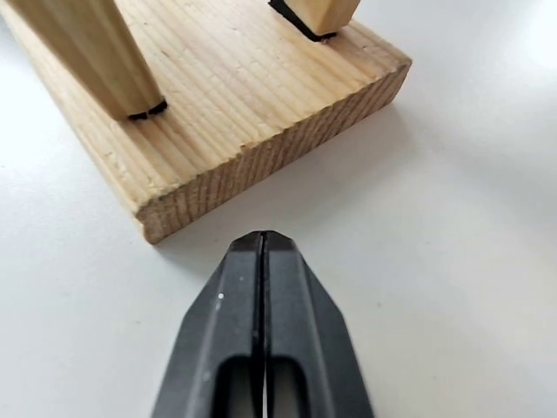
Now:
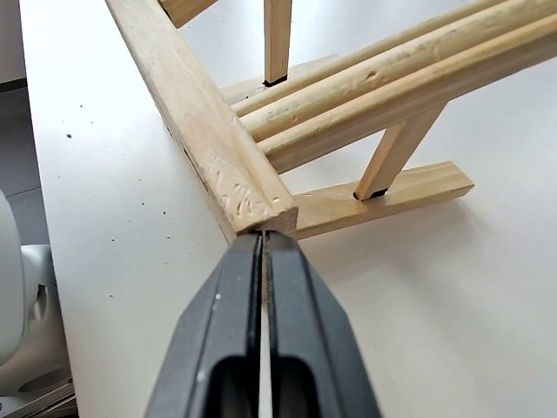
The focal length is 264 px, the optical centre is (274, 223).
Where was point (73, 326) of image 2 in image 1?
out of view
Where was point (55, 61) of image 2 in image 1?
out of view
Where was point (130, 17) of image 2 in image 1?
out of view
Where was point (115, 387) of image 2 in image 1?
out of view
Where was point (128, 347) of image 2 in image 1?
out of view
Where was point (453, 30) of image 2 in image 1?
out of view
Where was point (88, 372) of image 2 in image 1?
out of view
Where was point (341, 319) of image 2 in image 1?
on the gripper
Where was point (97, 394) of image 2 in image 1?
out of view
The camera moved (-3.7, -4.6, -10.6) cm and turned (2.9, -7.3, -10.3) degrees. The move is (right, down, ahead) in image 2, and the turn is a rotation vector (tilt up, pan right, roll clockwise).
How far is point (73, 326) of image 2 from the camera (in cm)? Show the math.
Match in image 1: out of view, so can't triangulate
Estimated depth ≈ 18.6 cm
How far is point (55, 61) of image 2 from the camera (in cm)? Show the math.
Match in image 1: out of view, so can't triangulate
Estimated depth ≈ 32.7 cm
